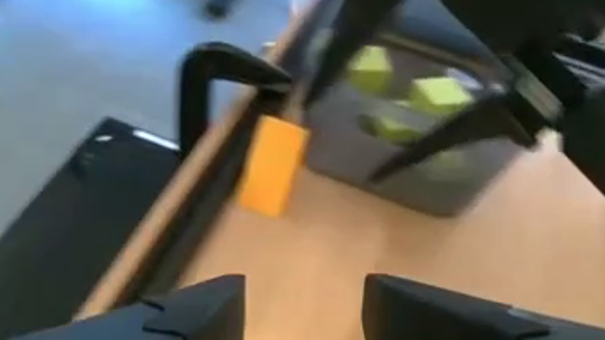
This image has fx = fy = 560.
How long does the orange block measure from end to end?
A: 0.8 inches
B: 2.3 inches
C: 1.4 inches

B

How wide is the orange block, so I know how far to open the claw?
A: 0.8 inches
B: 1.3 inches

B

